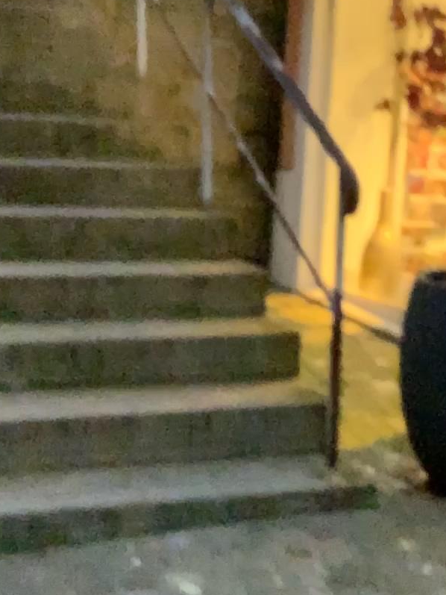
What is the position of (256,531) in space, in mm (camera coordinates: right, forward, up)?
(94, 3433, -672)

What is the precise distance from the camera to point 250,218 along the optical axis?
462cm

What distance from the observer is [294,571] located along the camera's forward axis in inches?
126

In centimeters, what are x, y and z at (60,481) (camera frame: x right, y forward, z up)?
(-47, 345, -53)

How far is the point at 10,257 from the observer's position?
4222 millimetres

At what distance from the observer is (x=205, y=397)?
381 centimetres

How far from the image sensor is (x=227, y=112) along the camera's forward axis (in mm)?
4668

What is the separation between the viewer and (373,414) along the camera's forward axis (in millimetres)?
4451

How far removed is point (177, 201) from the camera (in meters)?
4.74

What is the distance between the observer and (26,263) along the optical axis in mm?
4215

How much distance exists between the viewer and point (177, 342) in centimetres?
413
